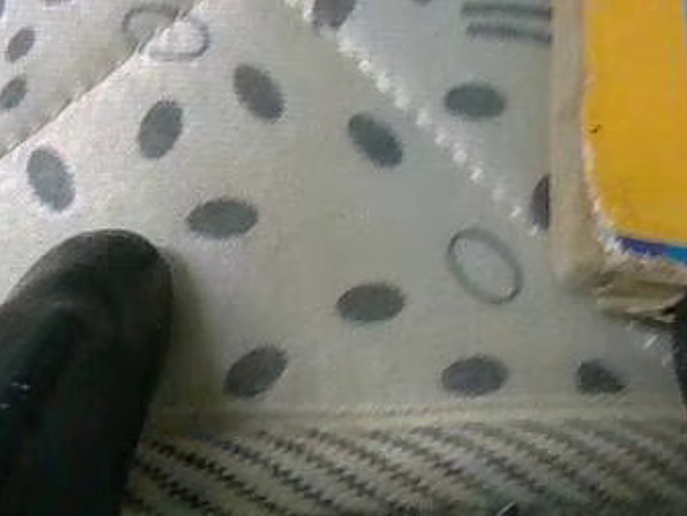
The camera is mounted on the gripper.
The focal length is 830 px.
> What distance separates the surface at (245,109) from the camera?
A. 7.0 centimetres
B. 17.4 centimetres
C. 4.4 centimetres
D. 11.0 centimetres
D
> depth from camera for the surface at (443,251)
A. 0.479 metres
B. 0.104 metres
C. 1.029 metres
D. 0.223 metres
B
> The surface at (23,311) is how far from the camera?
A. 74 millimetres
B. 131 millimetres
A
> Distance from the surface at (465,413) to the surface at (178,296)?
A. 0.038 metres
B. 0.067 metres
A
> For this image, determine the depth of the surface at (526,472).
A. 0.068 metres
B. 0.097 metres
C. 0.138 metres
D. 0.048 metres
B
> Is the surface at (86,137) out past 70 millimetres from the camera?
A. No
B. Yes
B
